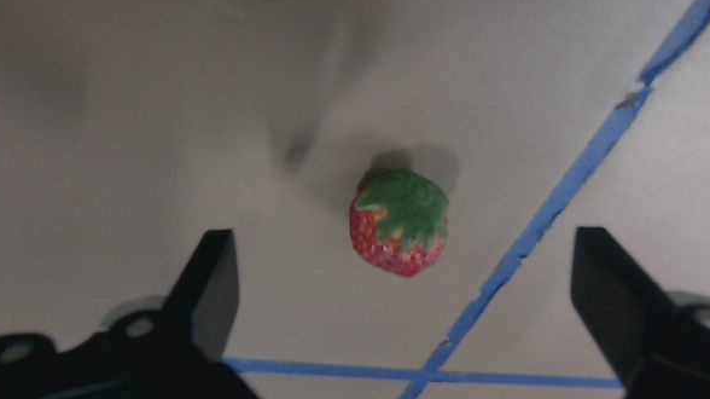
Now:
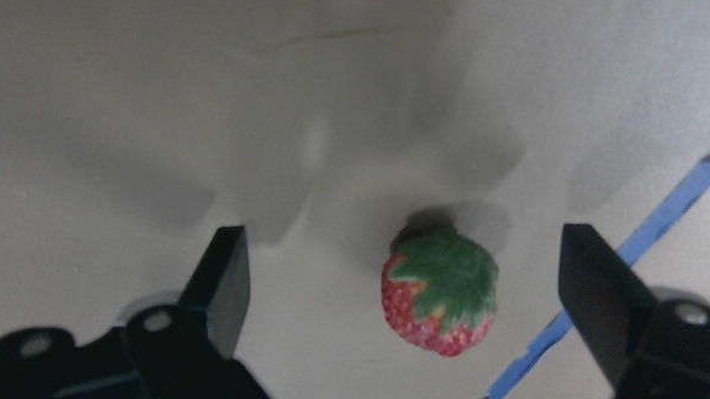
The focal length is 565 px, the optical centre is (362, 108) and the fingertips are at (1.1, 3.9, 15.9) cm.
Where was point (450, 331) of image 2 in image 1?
[408, 251]
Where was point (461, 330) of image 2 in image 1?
[417, 250]
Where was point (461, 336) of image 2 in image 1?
[417, 256]
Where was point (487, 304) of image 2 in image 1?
[438, 228]
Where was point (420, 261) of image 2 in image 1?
[382, 193]
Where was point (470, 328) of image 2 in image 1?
[424, 248]
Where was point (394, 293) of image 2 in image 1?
[360, 222]
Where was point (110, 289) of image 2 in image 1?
[110, 230]
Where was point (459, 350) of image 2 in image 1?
[415, 270]
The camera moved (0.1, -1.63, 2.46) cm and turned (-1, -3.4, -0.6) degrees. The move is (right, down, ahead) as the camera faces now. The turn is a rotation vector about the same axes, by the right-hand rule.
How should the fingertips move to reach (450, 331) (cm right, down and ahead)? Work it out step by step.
Same point in image 1: (408, 251)
Lens distortion: small
Without the rotation = (408, 251) rotated by (1, 3.4, 0.6) degrees = (440, 242)
Disparity in y = 242 - 331 = -89 px
Pixels from centre = 242 - 108 = 134 px
Depth = (focal length * move down - pixels from centre * move ahead) / disparity = (565 * (-1.63) - 134 * 2.46) / (-89) = (-920.95 - 329.64) / (-89) = -1250.59 / (-89) = 14.1 cm
Right of the camera = (x - centre x) * depth / focal length = (450 - 362) * 14.1 / 565 = 2.2 cm
Down from the camera = (y - centre y) * depth / focal length = (331 - 108) * 14.1 / 565 = 5.6 cm
From the fingertips = (right, down, depth) - fingertips = (2.2, 5.6, 14.1) - (1.1, 3.9, 15.9) = (1.1, 1.7, -1.8) cm
Would the fingertips close on that exact spot? maybe
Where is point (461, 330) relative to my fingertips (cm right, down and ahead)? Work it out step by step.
Same point in image 1: (417, 250)
Lens distortion: small
Without the rotation = (417, 250) rotated by (1, 3.4, 0.6) degrees = (449, 241)
Disparity in y = 241 - 330 = -89 px
Pixels from centre = 241 - 108 = 133 px
Depth = (focal length * move down - pixels from centre * move ahead) / disparity = (565 * (-1.63) - 133 * 2.46) / (-89) = (-920.95 - 327.18) / (-89) = -1248.13 / (-89) = 14.0 cm
Right of the camera = (x - centre x) * depth / focal length = (461 - 362) * 14.0 / 565 = 2.5 cm
Down from the camera = (y - centre y) * depth / focal length = (330 - 108) * 14.0 / 565 = 5.5 cm
From the fingertips = (right, down, depth) - fingertips = (2.5, 5.5, 14.0) - (1.1, 3.9, 15.9) = (1.4, 1.6, -1.9) cm
Would the fingertips close on that exact spot? maybe
